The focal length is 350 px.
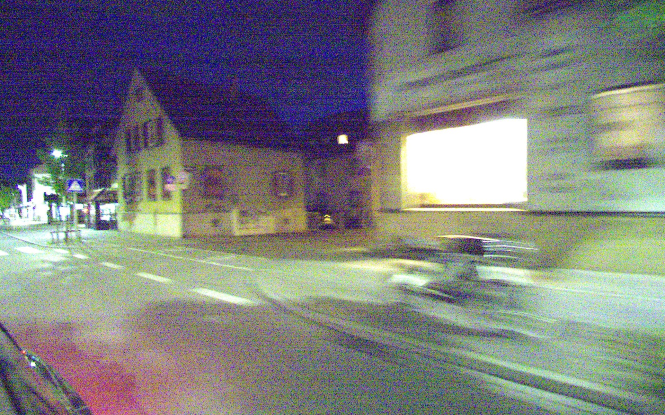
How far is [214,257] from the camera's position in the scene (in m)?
11.3

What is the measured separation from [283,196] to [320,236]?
11.4 feet

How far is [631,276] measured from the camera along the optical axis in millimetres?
5869

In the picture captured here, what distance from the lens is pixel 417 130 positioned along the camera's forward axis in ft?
29.8

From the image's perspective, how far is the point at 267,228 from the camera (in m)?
20.8

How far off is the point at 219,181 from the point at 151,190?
13.1 feet

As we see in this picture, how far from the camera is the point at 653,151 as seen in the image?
6219 mm

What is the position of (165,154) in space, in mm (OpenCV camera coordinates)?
(-8664, -2721, 18442)

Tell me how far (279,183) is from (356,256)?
13259mm

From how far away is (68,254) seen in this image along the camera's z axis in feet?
42.9

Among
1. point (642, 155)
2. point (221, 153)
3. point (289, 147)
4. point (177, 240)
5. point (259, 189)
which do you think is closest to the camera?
point (642, 155)

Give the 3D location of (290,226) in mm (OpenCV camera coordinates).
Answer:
(-2447, 1303, 22616)

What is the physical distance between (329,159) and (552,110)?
26.6m

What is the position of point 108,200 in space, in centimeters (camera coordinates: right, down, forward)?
(-1852, -49, 2923)

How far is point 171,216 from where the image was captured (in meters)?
17.9

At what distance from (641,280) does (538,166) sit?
8.51 feet

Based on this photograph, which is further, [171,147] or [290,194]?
[290,194]

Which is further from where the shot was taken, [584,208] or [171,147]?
[171,147]

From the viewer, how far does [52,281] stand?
7.61 meters

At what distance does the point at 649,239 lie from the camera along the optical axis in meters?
5.98

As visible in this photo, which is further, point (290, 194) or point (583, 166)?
point (290, 194)

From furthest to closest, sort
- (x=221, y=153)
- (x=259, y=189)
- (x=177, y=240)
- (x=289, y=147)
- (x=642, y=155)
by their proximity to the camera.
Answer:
(x=289, y=147)
(x=259, y=189)
(x=221, y=153)
(x=177, y=240)
(x=642, y=155)

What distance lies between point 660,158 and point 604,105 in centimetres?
127
